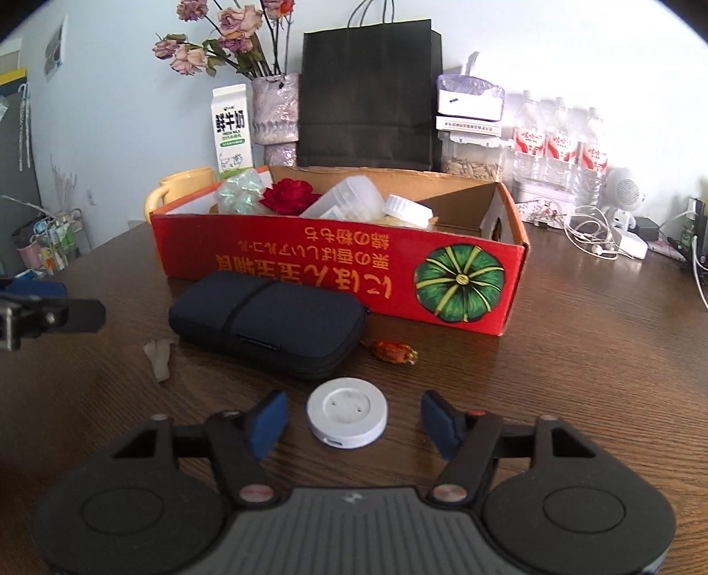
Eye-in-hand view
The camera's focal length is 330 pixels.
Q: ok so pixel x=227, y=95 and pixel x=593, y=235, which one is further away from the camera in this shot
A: Pixel x=227, y=95
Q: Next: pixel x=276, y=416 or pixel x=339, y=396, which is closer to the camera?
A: Pixel x=276, y=416
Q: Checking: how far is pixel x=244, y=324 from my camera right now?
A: Approx. 188 mm
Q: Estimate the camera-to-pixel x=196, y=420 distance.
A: Approx. 162 mm
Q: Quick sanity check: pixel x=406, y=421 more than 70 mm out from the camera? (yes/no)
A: Yes
